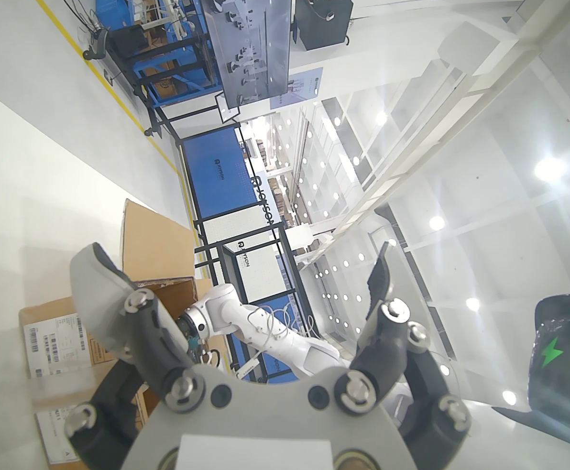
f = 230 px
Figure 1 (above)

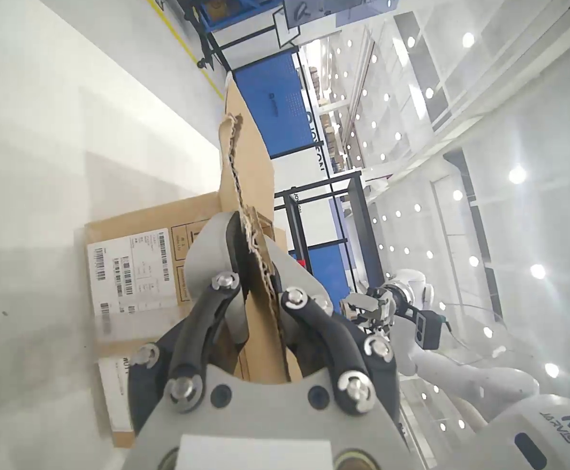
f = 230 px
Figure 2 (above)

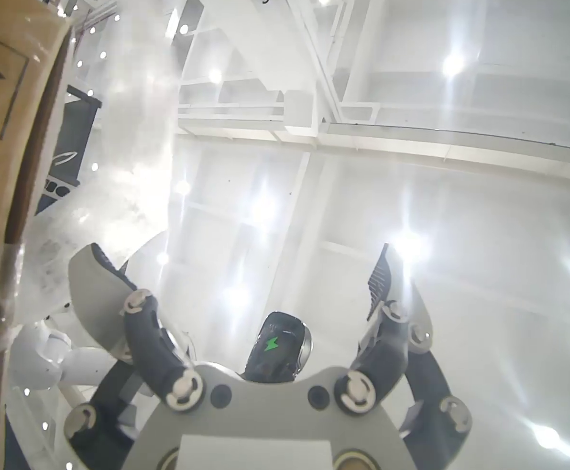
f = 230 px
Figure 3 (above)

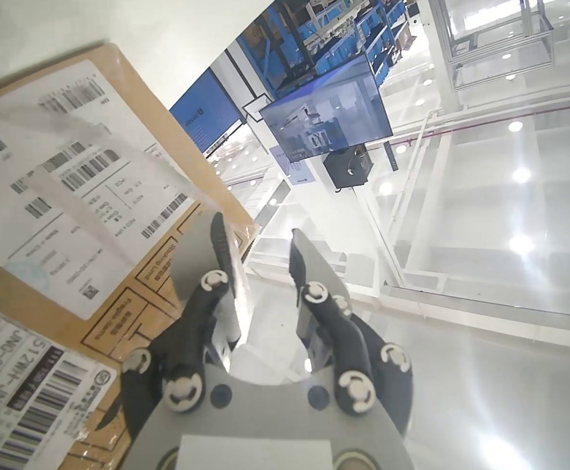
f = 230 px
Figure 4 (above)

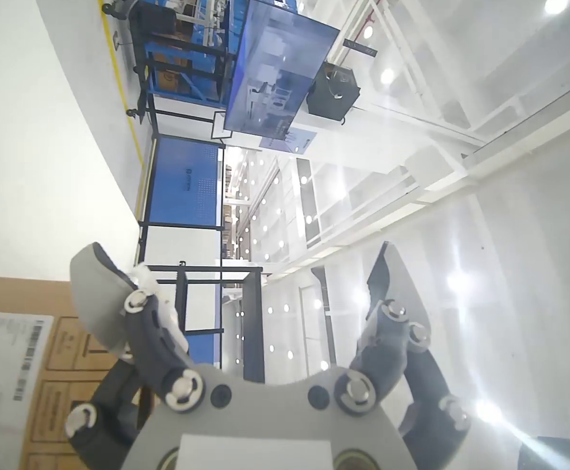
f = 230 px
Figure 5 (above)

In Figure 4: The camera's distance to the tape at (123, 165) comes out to 0.12 metres.
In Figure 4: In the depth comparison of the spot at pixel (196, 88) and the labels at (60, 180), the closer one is the labels at (60, 180).
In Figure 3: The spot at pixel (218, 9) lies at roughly 3.11 metres from the camera.
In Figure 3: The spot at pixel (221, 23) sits 3.32 metres from the camera.
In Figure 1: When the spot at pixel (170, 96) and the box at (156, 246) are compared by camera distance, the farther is the spot at pixel (170, 96).
